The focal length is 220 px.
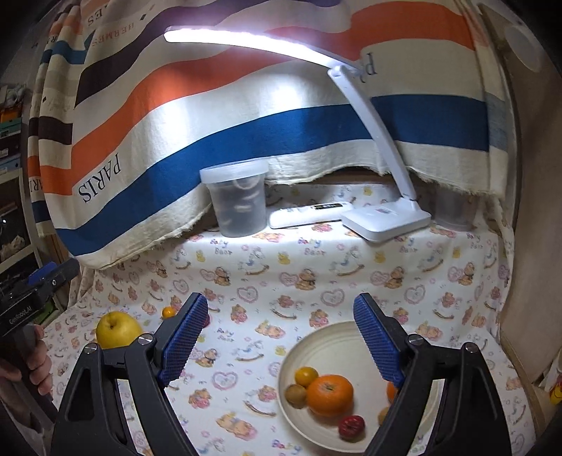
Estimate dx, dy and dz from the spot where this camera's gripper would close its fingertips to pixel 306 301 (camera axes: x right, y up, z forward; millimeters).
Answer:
(38, -62, 186)

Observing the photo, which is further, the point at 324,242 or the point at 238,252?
the point at 238,252

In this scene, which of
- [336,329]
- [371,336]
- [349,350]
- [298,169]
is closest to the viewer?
[371,336]

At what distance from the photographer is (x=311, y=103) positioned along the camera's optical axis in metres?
0.27

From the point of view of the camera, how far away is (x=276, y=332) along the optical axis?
1.037ft

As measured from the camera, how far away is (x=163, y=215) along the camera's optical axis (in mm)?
283

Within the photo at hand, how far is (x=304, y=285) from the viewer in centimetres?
30.8

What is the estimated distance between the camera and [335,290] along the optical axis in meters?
0.30

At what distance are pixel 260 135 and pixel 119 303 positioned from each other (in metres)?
0.48

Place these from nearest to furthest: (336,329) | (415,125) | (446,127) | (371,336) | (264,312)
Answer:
(371,336)
(446,127)
(415,125)
(336,329)
(264,312)

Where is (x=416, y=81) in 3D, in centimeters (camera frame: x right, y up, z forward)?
(16.0, 18.3, 16.6)

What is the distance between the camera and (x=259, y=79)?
25.6 centimetres

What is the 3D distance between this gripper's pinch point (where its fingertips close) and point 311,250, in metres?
0.16

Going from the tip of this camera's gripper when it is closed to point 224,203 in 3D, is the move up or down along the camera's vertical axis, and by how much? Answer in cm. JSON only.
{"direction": "up", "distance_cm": 8.4}

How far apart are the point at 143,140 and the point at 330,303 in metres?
0.37

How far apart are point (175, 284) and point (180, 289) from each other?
0.043 feet

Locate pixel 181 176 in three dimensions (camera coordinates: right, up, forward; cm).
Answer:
(-14.5, 8.7, 28.2)

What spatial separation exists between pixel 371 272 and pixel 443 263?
0.12 m

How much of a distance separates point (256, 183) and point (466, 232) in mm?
331

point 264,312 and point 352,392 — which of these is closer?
point 352,392

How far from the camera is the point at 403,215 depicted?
270mm

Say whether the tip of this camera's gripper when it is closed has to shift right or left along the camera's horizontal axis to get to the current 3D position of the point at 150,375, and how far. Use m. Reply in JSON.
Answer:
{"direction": "left", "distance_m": 0.044}

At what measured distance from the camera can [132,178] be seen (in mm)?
269

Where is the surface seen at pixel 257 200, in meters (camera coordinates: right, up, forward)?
(-0.034, 0.053, 0.311)

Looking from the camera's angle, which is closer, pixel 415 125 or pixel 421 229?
pixel 415 125

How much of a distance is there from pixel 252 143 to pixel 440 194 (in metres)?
0.32

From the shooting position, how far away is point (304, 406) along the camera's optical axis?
0.609ft
